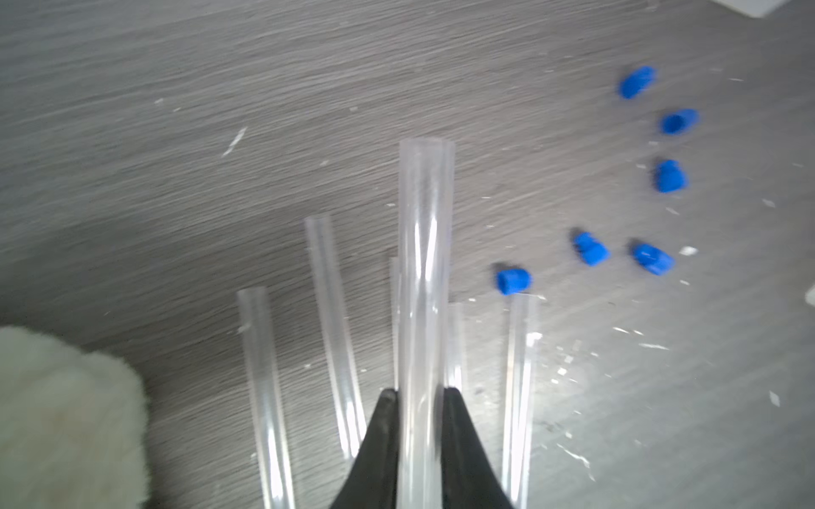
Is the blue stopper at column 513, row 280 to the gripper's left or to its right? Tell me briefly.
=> From what I can see, right.
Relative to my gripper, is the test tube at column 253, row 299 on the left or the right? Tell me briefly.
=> Going by the photo, left.
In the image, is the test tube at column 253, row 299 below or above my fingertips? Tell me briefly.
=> In the image, the test tube at column 253, row 299 is above the fingertips.
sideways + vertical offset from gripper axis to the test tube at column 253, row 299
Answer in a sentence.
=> Move the gripper 0.103 m to the left and 0.024 m down.
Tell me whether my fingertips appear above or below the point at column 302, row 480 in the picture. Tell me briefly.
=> In the picture, the fingertips are above the point at column 302, row 480.
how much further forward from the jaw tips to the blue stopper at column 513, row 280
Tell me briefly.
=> Roughly 0.099 m.
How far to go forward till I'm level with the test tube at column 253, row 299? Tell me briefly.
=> Estimated 0.088 m.
